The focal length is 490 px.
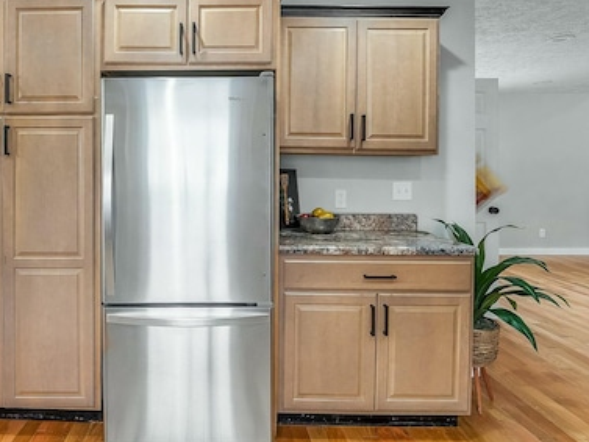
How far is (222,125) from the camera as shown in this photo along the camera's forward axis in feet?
7.02

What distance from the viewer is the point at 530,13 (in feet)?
12.1

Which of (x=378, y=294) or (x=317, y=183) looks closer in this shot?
(x=378, y=294)

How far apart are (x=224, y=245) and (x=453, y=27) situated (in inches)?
77.0

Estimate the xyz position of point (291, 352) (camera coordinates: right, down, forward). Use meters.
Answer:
(-0.03, 0.64, 2.48)

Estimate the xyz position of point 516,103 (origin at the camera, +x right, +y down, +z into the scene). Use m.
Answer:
(3.27, -1.79, 7.86)

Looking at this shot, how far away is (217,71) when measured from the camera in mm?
2203

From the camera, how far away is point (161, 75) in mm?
2210

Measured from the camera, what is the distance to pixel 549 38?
14.7 feet

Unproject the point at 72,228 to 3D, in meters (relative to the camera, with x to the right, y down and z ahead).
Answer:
(-1.10, 0.04, 2.30)

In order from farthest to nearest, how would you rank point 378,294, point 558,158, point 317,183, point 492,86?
point 558,158, point 492,86, point 317,183, point 378,294

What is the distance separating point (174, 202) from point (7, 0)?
4.38ft

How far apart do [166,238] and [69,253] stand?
0.57m

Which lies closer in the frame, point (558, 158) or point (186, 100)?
point (186, 100)

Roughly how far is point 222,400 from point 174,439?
0.28 m

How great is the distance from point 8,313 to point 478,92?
4217 mm

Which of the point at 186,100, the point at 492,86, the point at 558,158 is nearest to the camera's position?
the point at 186,100

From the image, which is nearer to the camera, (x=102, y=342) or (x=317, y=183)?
(x=102, y=342)

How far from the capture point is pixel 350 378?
2534 millimetres

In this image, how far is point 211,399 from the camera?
7.34 ft

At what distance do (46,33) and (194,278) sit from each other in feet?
4.66

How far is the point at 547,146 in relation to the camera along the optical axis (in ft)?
26.2

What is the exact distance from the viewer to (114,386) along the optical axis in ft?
7.14
